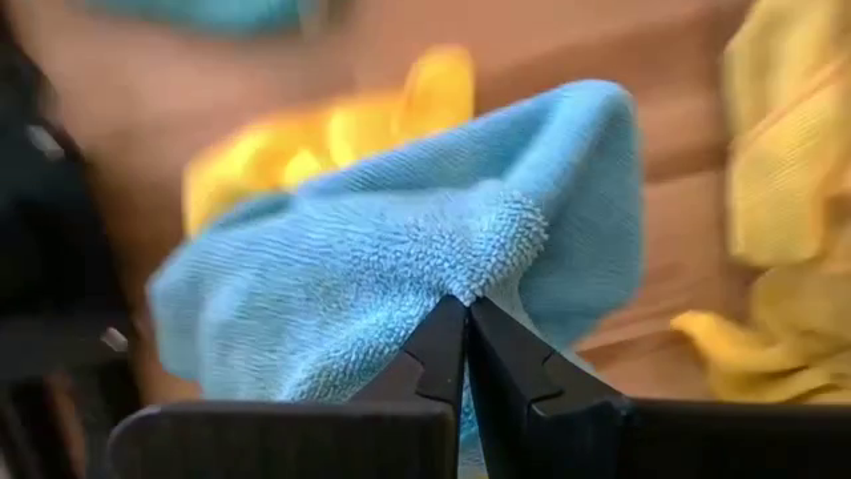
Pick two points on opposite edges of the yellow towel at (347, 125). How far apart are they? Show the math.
True size ~ 17.4 cm
Edge pixels: (182, 195), (474, 73)
Size in pixels = sqrt((474 - 182)**2 + (195 - 73)**2) = 316 px
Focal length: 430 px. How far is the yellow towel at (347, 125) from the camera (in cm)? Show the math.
Distance from the camera = focal length * true size / size in pixels = 430 * 17.4 / 316 = 23.7 cm
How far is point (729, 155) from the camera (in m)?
0.250
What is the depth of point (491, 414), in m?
0.079
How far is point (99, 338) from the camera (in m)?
0.237
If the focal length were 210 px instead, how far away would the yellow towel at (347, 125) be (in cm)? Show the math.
Distance from the camera = focal length * true size / size in pixels = 210 * 17.4 / 316 = 11.6 cm
